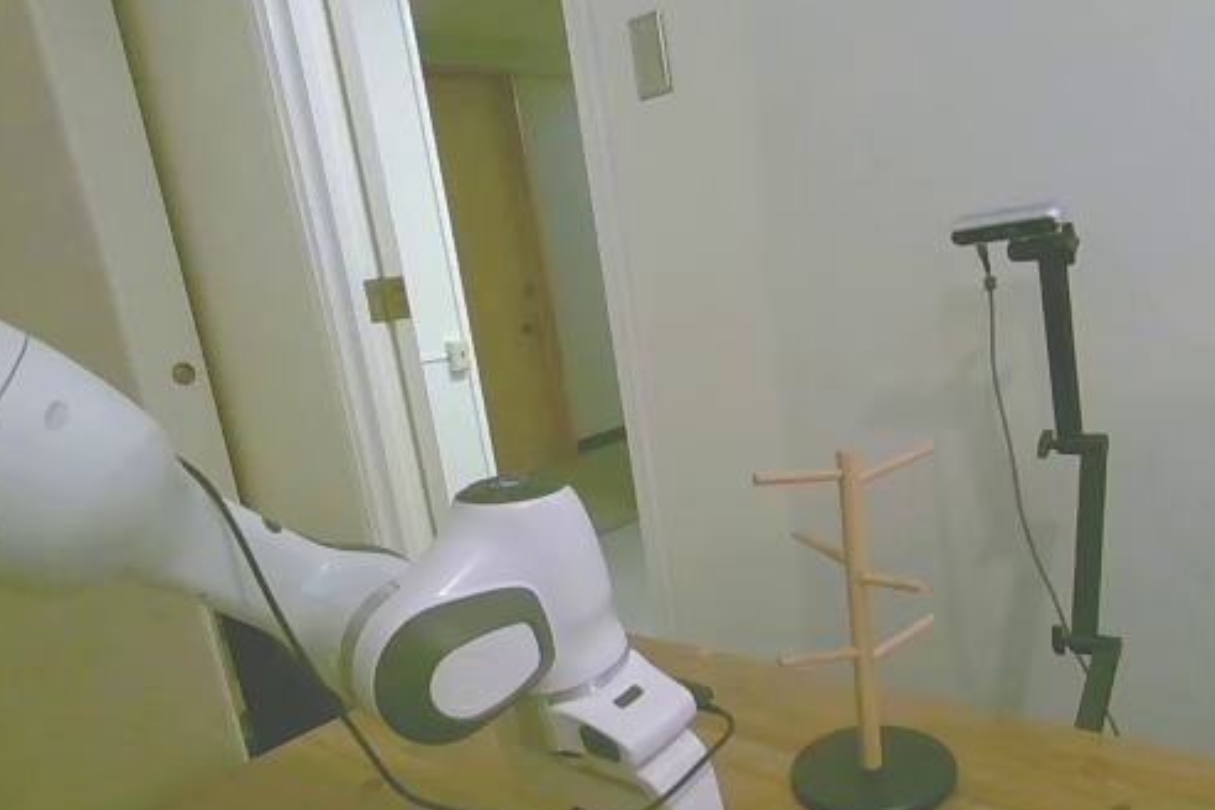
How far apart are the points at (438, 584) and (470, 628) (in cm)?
3.6
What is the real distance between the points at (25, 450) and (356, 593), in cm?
22.0
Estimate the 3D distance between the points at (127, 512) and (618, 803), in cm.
36.5
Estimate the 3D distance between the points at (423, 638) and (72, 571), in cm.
17.1
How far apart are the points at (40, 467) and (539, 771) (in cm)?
41.7
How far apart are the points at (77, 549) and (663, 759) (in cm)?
34.4
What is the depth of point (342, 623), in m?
0.582
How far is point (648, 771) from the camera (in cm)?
60.7
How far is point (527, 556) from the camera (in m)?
0.583
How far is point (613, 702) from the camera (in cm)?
62.4
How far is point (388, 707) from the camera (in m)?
0.540
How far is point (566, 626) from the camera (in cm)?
60.5
